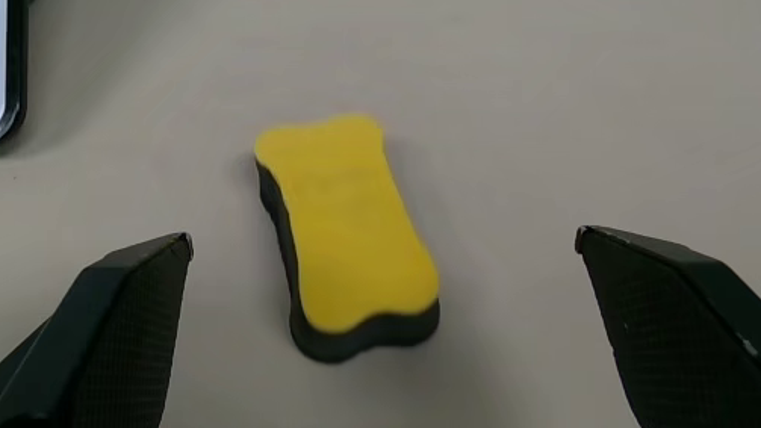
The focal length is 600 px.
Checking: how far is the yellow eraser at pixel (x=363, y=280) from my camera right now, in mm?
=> The depth is 156 mm.
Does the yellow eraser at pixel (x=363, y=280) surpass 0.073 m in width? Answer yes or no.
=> no
